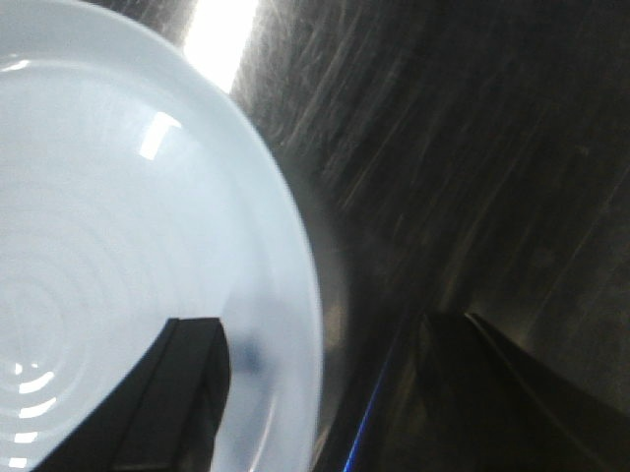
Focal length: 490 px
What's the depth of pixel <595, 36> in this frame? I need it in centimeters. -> 13.8 cm or so.
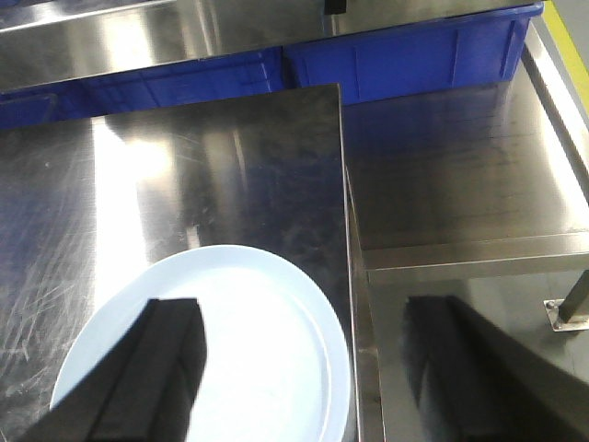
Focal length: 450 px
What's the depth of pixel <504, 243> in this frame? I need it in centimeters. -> 74.5 cm or so.
